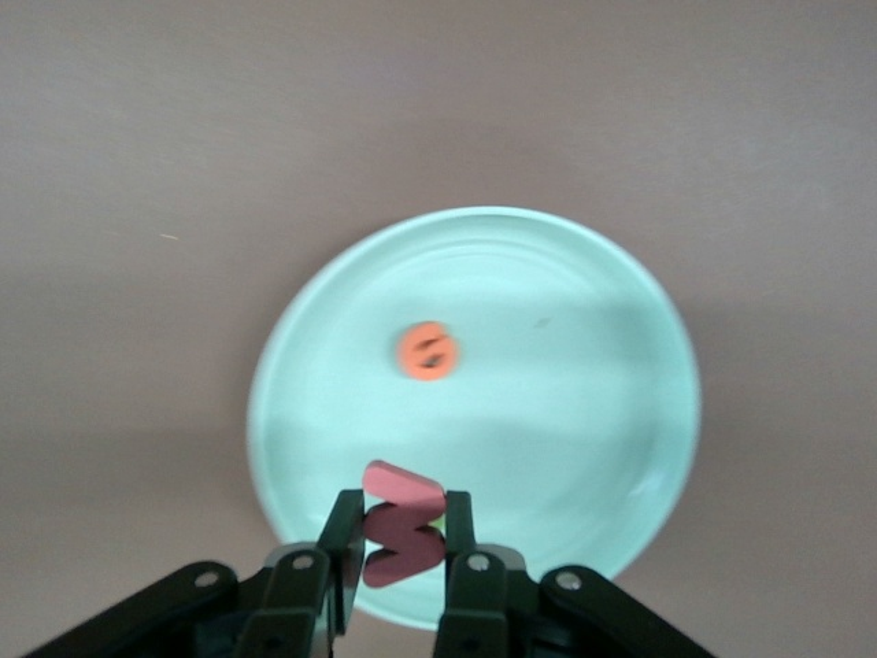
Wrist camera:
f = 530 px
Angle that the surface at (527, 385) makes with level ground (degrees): 1
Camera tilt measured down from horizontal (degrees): 78
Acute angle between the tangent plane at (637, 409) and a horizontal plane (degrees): 24
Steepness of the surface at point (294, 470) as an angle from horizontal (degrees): 42
